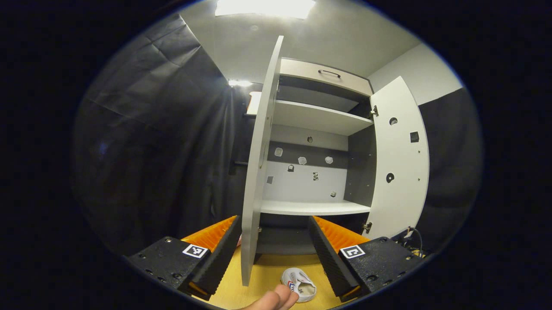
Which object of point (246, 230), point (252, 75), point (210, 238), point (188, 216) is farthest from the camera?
point (252, 75)

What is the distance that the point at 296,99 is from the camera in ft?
2.48

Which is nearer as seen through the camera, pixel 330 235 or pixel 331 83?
pixel 330 235

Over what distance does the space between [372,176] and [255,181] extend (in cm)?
53.6

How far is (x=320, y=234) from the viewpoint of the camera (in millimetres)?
103

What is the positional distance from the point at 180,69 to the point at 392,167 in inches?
42.22

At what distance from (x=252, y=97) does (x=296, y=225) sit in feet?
3.58

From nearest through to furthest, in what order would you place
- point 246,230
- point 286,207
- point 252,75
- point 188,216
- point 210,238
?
point 210,238, point 246,230, point 286,207, point 188,216, point 252,75

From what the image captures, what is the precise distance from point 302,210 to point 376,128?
0.50 meters

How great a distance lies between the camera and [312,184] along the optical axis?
710mm

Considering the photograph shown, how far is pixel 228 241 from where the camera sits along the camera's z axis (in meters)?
0.09

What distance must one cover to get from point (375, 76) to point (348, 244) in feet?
8.41

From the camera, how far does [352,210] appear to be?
0.41 metres

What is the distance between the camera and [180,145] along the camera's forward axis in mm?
626

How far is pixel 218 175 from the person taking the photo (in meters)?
0.92

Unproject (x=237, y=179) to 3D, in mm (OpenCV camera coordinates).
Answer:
(-276, 197, 962)

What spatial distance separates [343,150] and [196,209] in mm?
1036

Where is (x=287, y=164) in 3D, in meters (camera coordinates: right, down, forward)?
(0.061, 0.049, 0.713)

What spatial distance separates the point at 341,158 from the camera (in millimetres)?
732

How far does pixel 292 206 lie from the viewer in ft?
1.66

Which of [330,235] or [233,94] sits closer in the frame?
[330,235]

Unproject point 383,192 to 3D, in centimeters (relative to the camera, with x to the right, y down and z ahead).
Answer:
(40.3, 15.6, 37.9)
